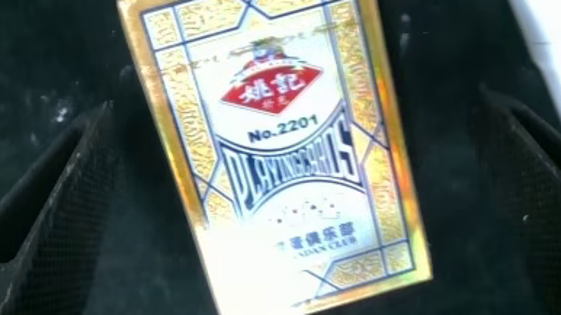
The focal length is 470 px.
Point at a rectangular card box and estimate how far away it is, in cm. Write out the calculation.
Location: (255, 38)
Edge pixels: (172, 167), (396, 105)
Apparent size = sqrt((396 - 172)^2 + (167 - 105)^2) = 232 px
Actual size: about 6.0 cm
Depth = focal length * actual size / apparent size = 470 * 6.0 / 232 = 12.2 cm
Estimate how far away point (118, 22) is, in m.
0.128
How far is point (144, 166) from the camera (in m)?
0.137
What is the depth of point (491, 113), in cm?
10.9
